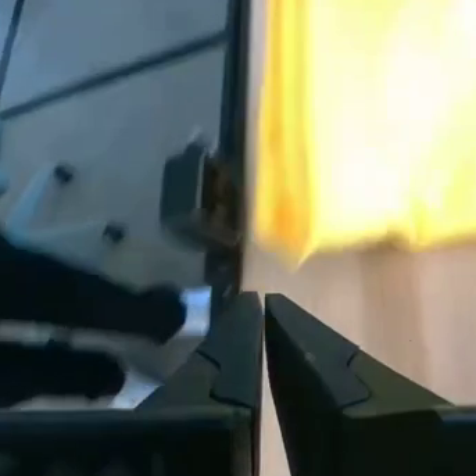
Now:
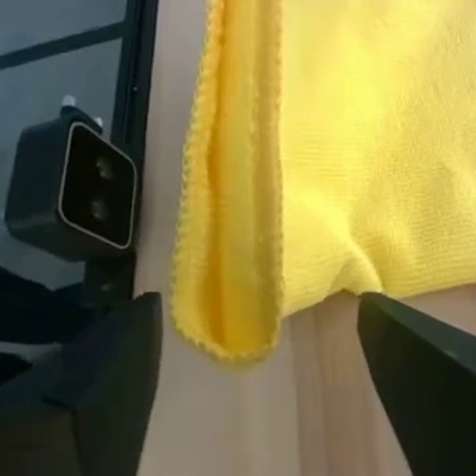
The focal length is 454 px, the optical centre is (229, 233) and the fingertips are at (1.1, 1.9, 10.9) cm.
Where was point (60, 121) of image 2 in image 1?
[190, 153]
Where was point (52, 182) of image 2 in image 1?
[194, 195]
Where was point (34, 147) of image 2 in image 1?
[174, 174]
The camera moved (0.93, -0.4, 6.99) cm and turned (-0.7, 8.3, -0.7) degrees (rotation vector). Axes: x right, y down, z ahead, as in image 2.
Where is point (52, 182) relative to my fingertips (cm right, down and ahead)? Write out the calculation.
In image 1: (194, 195)
Lens distortion: small
Corrected for the turn = (194, 195) rotated by (0.7, -8.3, 0.7) degrees = (127, 188)
Parallax in x = 127 - 52 = 75 px
Pixels from centre = 127 - 229 = -102 px
Depth = (focal length * move right - pixels from centre * move ahead) / parallax = (454 * 0.93 - (-102) * 6.99) / 75 = (422.22 - (-712.98)) / 75 = 1135.2 / 75 = 15.1 cm
Right of the camera = (x - centre x) * depth / focal length = (52 - 229) * 15.1 / 454 = -5.9 cm
Down from the camera = (y - centre y) * depth / focal length = (182 - 233) * 15.1 / 454 = -1.7 cm
Offset = (right, down, depth) - fingertips = (-5.9, -1.7, 15.1) - (1.1, 1.9, 10.9) = (-7.0, -3.6, 4.2) cm
If I closed now, would that point be between the fingertips? no
